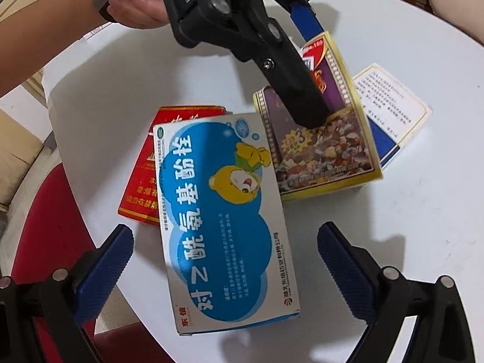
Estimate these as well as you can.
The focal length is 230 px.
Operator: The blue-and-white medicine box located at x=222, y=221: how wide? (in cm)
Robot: ~5.8 cm
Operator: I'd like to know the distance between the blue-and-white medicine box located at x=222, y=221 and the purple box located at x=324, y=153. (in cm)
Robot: ~5.7 cm
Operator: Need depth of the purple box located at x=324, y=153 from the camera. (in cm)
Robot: ~10.4 cm
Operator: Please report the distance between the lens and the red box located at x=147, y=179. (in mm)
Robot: ~147 mm
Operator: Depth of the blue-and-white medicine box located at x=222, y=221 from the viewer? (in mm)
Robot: ~104 mm
